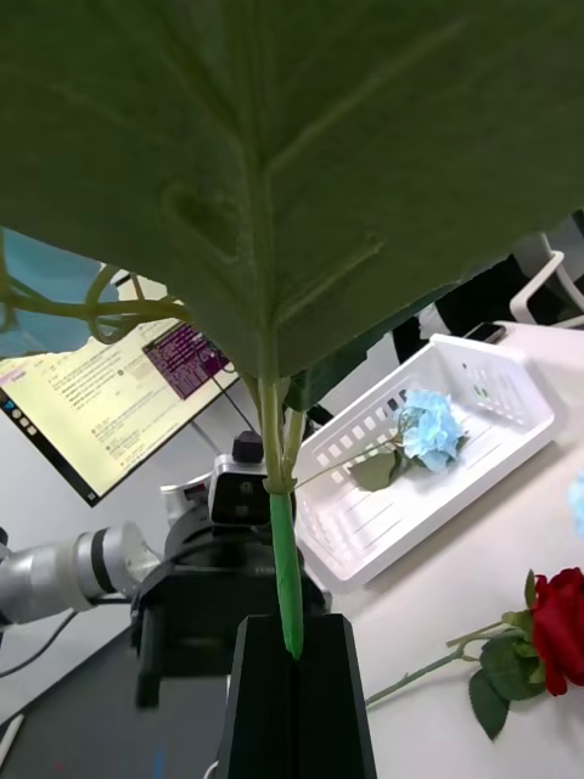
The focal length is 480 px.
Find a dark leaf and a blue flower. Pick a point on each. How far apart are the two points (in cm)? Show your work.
Dark leaf: at (492, 712), depth ≈ 38.6 cm
Blue flower: at (428, 429), depth ≈ 66.7 cm
Difference across the image ≈ 21.2 cm
Depth difference = 66.7 − 38.6 = 28.1 cm
Total distance = √(difference across the image² + depth difference²) = √(21.2² + 28.1²) = 35.2 cm
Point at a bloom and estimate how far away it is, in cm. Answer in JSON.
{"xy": [559, 612], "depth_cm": 34.8}
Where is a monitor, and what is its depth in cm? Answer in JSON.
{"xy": [96, 418], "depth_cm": 185.9}
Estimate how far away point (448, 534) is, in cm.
58.6
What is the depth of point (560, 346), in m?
0.771
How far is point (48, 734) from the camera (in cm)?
228.4
